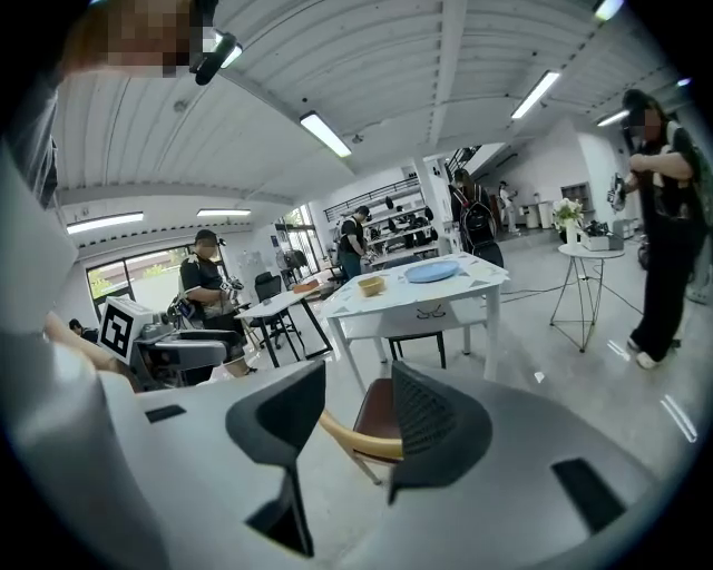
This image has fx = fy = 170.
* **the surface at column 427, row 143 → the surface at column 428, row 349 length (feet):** 13.5
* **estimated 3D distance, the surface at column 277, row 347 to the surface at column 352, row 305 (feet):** 6.7
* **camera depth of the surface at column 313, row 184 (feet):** 12.7
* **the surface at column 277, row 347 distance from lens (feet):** 7.1
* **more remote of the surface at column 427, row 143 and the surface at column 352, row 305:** surface at column 427, row 143
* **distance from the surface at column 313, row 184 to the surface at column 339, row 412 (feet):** 14.9
